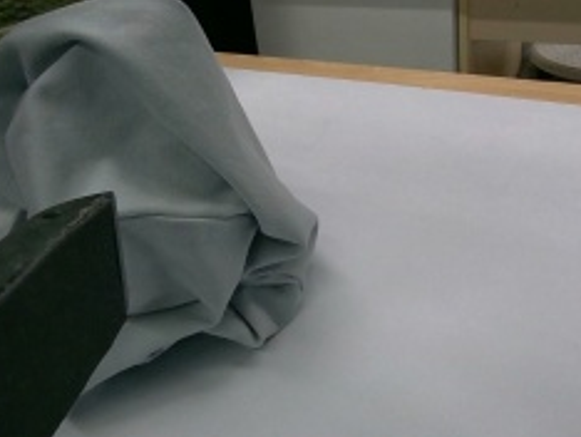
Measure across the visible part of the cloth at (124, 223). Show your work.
True size ≈ 14.1 cm
Edges: (9, 34), (192, 333)
Apparent size = √((192 - 9)² + (333 - 34)²) = 351 px
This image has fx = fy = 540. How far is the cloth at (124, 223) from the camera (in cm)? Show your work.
Depth = focal length · true size / apparent size = 540 · 14.1 / 351 = 21.7 cm
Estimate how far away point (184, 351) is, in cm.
26.0
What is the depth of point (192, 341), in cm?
26.6
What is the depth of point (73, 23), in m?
0.201
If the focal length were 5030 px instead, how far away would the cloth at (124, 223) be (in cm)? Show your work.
Depth = focal length · true size / apparent size = 5030 · 14.1 / 351 = 202.1 cm
